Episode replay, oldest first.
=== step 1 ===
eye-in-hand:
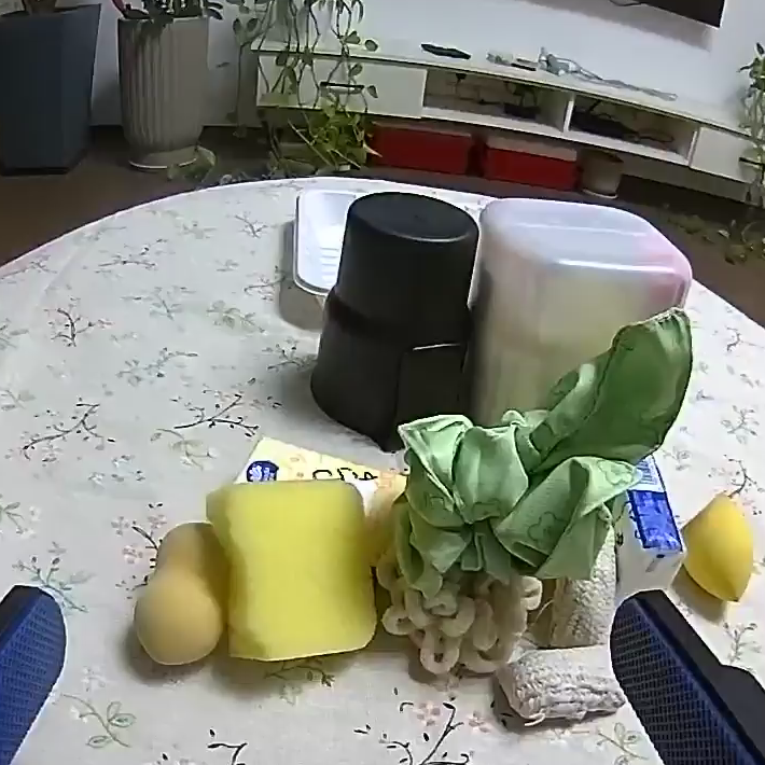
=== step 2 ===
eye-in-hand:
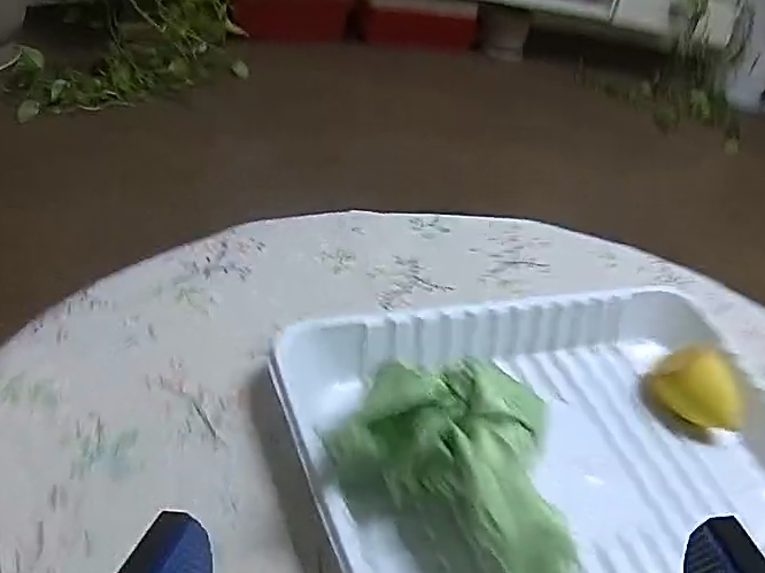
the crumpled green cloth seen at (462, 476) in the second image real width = 11.6cm.
